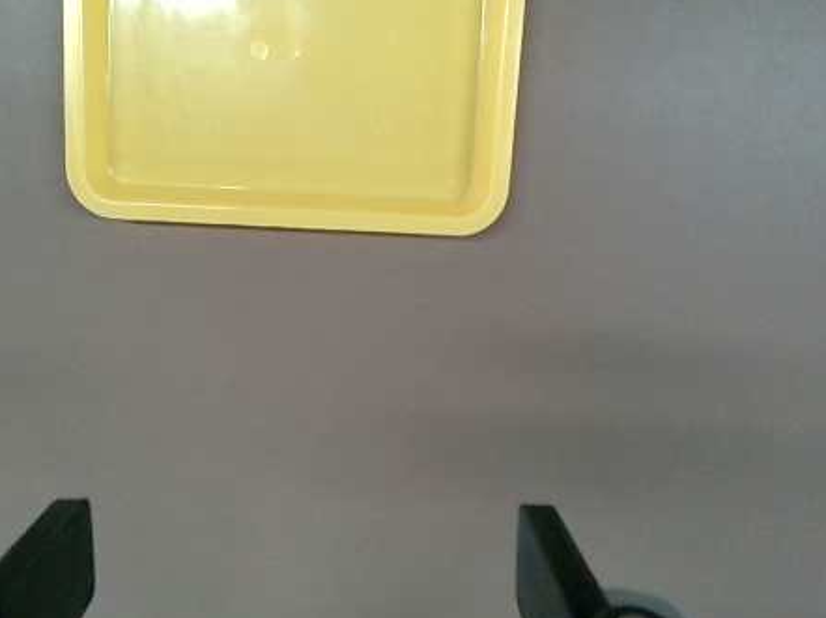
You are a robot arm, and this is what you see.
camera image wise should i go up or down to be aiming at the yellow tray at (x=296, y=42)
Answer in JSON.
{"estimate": "up"}
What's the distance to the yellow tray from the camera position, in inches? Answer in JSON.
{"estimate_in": 21.7}
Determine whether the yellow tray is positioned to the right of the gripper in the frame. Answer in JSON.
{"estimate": false}
